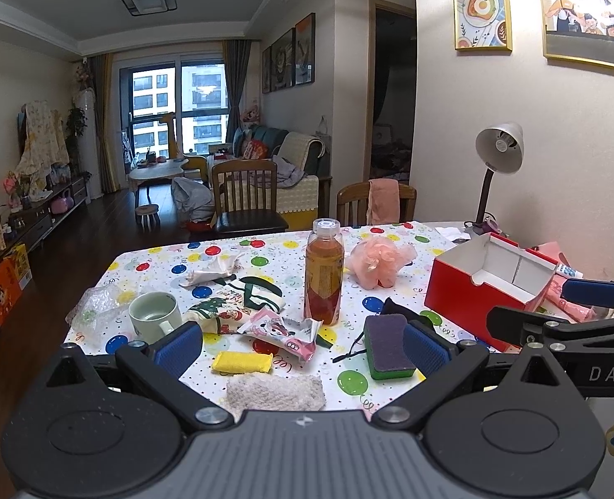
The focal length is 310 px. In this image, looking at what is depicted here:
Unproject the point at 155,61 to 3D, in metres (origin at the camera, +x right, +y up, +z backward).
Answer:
(-2.350, 2.921, -3.759)

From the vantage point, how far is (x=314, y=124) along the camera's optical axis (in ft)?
8.432

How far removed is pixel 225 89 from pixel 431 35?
13.530ft

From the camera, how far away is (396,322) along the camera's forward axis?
47.3 cm

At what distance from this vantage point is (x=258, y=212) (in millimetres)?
2056

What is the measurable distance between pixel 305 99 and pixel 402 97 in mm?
1705

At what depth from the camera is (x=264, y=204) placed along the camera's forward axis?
2119mm

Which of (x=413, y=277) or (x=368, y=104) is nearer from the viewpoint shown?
(x=413, y=277)

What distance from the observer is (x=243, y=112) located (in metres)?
4.552

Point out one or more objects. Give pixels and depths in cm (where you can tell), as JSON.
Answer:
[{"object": "pink bath pouf", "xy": [374, 259], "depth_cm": 61.5}, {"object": "clear bag", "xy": [95, 305]}, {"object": "yellow sponge", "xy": [242, 362], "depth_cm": 42.0}, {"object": "grey fluffy cloth", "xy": [274, 392], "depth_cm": 36.1}, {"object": "desk lamp", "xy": [496, 168], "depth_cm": 69.9}, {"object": "juice bottle", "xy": [324, 272], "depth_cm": 49.2}]

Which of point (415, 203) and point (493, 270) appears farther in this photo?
point (415, 203)

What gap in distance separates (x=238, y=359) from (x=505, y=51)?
1236 mm

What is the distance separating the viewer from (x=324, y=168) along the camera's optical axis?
7.863ft

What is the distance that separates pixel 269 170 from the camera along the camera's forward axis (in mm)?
2018

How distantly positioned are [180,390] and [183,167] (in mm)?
4022

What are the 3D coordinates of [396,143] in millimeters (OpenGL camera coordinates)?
(1231, 1454, -3976)

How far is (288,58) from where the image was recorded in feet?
9.469

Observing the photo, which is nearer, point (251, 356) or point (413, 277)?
point (251, 356)
